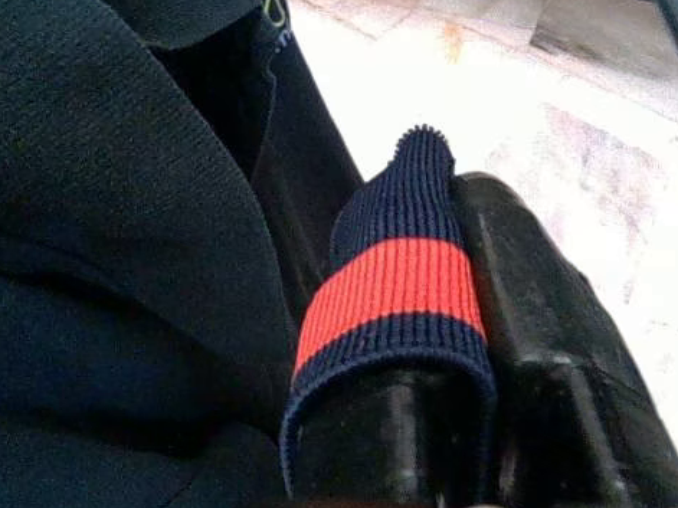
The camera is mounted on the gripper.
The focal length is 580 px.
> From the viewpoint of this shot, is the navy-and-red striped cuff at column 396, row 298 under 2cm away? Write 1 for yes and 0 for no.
0
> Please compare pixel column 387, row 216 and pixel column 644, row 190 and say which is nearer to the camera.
Pretty sure it's pixel column 387, row 216.
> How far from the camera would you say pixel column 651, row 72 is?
Close to 79.5cm.
